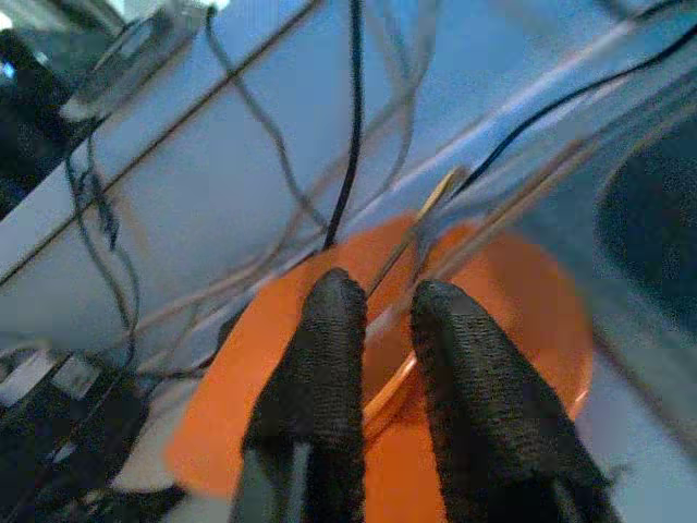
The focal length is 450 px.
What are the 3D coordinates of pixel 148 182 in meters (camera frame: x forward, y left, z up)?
(0.383, 0.176, 0.069)

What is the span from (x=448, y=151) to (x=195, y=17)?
22.6cm

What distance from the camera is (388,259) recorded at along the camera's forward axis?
0.273 metres

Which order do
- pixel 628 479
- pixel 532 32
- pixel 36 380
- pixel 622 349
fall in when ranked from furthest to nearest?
pixel 36 380
pixel 532 32
pixel 622 349
pixel 628 479

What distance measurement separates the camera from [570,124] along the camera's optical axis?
359mm

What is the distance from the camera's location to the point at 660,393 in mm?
172

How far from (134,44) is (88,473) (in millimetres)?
363

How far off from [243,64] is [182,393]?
0.322 meters

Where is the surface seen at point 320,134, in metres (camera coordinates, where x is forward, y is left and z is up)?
(0.363, 0.025, 0.105)

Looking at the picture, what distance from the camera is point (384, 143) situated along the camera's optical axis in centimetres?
38.0

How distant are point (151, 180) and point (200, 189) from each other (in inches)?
1.65

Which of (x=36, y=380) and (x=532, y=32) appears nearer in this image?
(x=532, y=32)

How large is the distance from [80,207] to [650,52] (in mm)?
492

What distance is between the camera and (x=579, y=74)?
358mm

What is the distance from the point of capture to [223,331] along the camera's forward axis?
1.404ft

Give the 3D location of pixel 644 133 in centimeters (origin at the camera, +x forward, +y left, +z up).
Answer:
(30.1, -20.1, 8.9)

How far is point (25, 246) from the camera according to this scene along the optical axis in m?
0.408

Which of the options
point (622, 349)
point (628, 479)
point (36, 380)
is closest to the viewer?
point (628, 479)

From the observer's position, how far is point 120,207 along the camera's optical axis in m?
0.395

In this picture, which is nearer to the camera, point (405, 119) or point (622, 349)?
point (622, 349)

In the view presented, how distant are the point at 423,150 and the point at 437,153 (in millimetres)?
13

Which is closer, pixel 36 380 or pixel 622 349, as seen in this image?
pixel 622 349

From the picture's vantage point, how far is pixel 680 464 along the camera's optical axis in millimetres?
151
